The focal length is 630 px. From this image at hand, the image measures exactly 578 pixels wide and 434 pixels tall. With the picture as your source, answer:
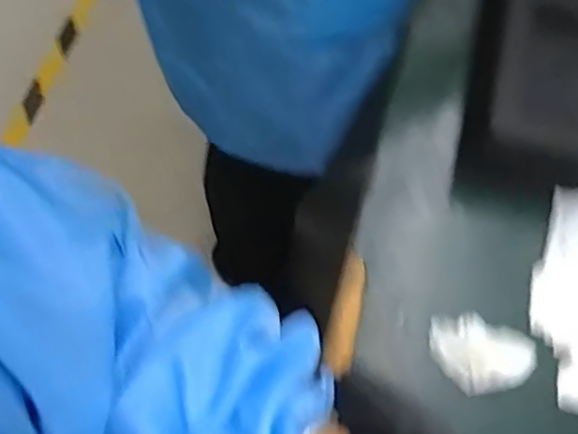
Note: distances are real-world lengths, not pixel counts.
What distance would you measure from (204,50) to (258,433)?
41.9 centimetres

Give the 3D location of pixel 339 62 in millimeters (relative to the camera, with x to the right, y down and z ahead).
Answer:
(45, -136, 557)

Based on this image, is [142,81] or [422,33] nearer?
[422,33]

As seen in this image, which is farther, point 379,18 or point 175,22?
point 175,22

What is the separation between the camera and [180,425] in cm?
28.7

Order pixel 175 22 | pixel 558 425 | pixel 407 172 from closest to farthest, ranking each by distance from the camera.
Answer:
pixel 558 425 → pixel 407 172 → pixel 175 22

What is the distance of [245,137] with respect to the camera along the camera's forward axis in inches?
26.94

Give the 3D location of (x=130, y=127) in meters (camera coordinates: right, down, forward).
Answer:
(-0.323, -0.184, 1.291)

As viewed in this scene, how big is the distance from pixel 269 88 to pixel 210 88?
7.9cm

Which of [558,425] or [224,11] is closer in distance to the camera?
[558,425]

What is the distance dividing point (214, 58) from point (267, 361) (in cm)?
38.5

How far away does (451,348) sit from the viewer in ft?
1.379

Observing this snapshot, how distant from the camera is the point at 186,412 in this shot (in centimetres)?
28.5

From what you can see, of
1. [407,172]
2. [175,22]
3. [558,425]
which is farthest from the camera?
[175,22]

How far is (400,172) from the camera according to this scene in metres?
0.527

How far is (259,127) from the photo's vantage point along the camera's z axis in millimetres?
654

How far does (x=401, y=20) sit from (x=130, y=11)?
85.8cm

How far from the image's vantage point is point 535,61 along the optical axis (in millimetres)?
455

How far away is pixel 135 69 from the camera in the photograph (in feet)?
4.144

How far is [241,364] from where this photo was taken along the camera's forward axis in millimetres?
288

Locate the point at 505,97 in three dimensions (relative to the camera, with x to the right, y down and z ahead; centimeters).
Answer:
(14.9, -8.2, 43.6)

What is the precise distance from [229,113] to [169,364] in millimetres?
397

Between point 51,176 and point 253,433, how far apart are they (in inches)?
6.31
